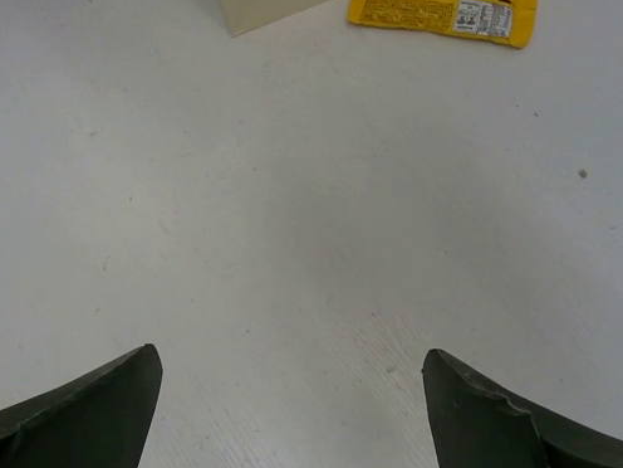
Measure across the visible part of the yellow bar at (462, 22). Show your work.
Physical span ≈ 14.0 cm
Endpoints: (348, 22), (534, 22)
Span in pixels = 534 − 348 = 186 px
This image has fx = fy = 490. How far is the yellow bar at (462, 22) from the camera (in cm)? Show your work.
Distance = focal length × physical span ÷ span in pixels = 490 × 14.0 ÷ 186 = 36.9 cm
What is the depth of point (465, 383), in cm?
11.2
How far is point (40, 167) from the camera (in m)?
0.39
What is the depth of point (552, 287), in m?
0.34
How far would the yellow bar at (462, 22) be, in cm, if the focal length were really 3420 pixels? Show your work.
Distance = focal length × physical span ÷ span in pixels = 3420 × 14.0 ÷ 186 = 257.4 cm
